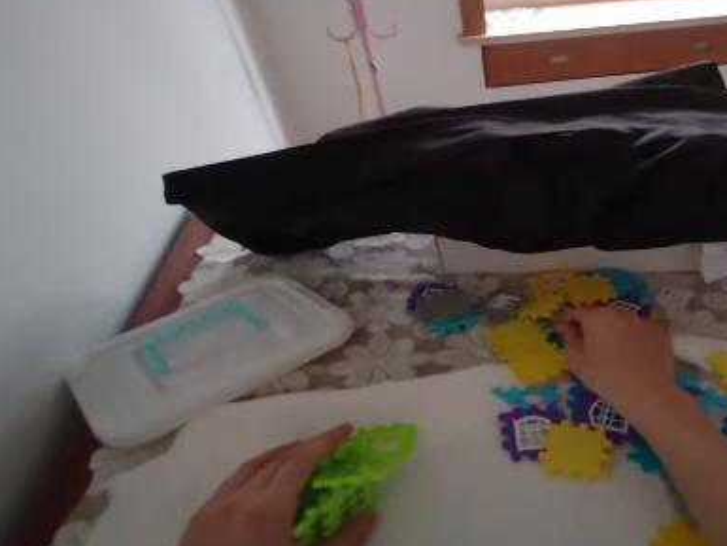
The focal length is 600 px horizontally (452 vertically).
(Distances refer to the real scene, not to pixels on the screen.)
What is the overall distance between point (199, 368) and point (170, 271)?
252 millimetres

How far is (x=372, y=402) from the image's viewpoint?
545 mm

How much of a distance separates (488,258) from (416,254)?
0.105m

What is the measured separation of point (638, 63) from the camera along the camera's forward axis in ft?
5.957

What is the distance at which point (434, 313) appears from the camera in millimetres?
642

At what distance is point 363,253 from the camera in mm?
781

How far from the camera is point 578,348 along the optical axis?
0.492m

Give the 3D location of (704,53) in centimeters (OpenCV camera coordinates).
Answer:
(112.7, -96.6, 173.3)

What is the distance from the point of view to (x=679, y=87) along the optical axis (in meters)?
0.600

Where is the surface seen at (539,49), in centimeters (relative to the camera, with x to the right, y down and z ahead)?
(57.6, -97.4, 181.5)

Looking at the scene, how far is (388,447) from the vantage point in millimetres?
489

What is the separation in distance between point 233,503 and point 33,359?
0.354 metres

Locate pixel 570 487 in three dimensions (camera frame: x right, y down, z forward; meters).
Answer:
(0.155, 0.209, 0.444)

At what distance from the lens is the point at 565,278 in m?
0.636

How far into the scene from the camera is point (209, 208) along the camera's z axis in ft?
2.154
